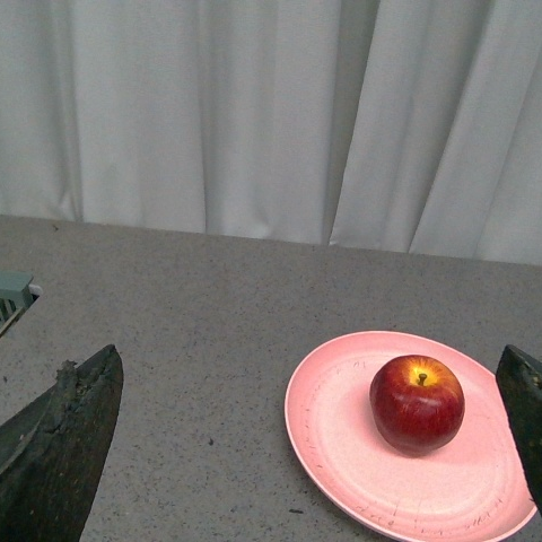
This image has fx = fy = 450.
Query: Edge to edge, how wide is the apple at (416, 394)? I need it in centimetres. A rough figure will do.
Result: 8 centimetres.
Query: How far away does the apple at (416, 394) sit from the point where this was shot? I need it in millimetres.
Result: 367 millimetres.
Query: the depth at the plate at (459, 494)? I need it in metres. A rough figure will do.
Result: 0.37 metres.
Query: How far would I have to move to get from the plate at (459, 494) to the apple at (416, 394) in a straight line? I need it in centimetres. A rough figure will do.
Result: 9 centimetres.
